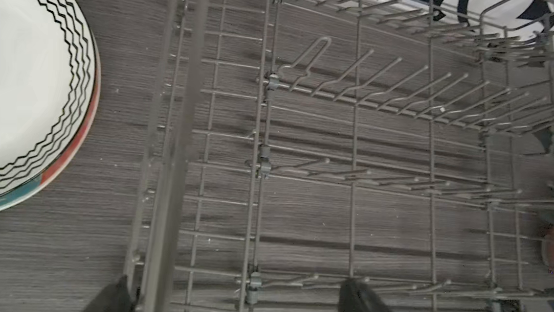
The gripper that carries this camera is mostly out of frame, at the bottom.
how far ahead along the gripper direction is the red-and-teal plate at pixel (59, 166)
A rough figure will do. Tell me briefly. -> 164 mm in the pointing direction.
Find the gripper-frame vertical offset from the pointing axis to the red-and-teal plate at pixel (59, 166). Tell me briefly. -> Go 68 mm down.
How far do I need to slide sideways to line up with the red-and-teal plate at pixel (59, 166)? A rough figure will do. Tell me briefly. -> Maybe 140 mm left.
